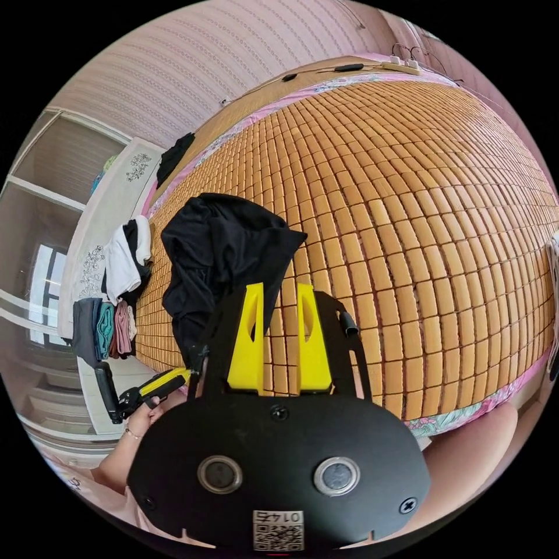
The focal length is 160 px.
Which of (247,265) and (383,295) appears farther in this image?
(247,265)

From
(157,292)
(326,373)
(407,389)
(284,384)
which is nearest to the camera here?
(326,373)

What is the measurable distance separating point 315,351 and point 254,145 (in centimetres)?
54.2

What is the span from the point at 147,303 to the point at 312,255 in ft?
2.179

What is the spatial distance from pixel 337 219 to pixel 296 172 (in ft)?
0.474

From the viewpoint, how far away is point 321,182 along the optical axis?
238 mm

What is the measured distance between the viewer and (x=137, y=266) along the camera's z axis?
0.480m

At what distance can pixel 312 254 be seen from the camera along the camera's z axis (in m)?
0.222

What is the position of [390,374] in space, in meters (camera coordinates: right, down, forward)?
(0.124, 0.101, 0.145)

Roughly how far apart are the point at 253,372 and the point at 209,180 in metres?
0.596

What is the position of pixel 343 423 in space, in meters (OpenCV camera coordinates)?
(0.020, 0.045, 0.040)

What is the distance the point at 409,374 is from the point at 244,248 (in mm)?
296

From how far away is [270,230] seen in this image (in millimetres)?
251

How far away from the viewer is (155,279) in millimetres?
522

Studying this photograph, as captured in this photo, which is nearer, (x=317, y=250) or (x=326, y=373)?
(x=326, y=373)

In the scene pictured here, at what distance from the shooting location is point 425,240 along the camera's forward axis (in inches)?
5.85

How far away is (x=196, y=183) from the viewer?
51.5cm

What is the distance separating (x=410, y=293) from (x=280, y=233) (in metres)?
0.194

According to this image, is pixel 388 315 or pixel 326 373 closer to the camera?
pixel 326 373

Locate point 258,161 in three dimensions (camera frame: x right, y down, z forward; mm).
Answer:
(-56, -311, 339)

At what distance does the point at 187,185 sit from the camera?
0.562m

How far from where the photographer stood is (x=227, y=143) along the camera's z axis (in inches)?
18.96

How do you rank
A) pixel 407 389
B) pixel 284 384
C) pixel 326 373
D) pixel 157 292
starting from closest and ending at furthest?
pixel 326 373, pixel 407 389, pixel 284 384, pixel 157 292
